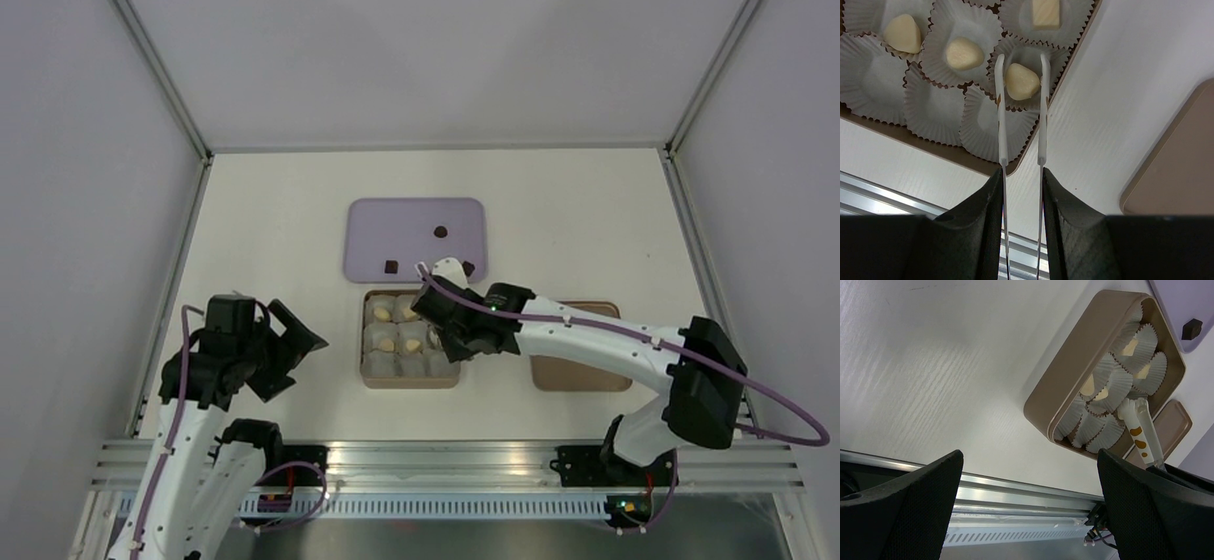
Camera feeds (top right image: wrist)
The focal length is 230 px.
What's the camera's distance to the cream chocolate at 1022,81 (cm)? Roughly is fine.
Around 20 centimeters.
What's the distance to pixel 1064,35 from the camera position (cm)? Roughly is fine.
Looks like 20 centimeters.
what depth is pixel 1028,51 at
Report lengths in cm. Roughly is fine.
20 centimeters, roughly.
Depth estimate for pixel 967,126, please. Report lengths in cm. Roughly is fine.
I'd estimate 22 centimeters.
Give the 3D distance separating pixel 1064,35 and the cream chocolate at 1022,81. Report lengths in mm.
About 55 millimeters apart.
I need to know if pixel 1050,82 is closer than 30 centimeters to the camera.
Yes.
